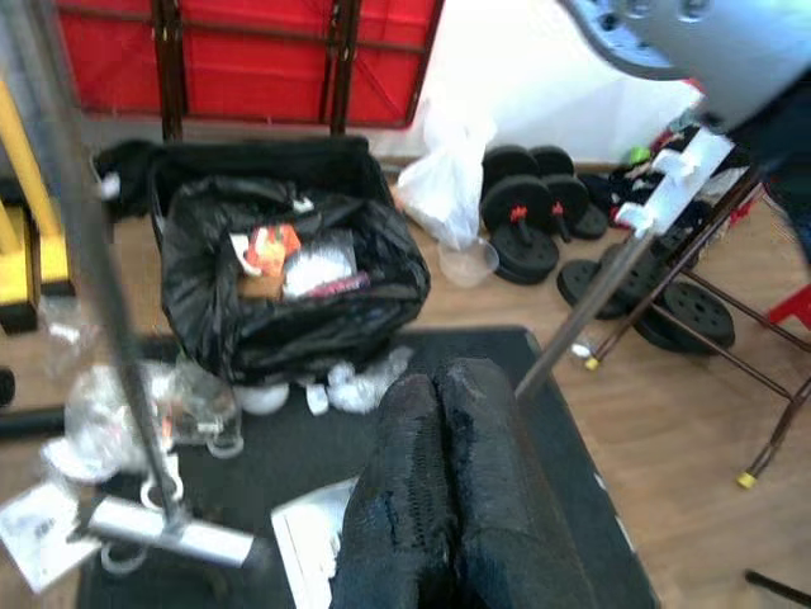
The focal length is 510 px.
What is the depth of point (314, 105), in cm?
133.2
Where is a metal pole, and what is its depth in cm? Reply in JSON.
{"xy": [612, 275], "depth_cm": 51.6}
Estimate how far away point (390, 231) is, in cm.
107.9
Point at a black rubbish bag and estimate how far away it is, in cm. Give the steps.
Location: (251, 341)
Edge pixels: (162, 280), (428, 280)
Span in the image = 428 - 162 = 266 px
Actual span ≈ 49.4 cm
Distance from the camera = focal length × actual span / span in the image = 510 × 49.4 / 266 = 94.7 cm
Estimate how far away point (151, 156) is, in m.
0.980
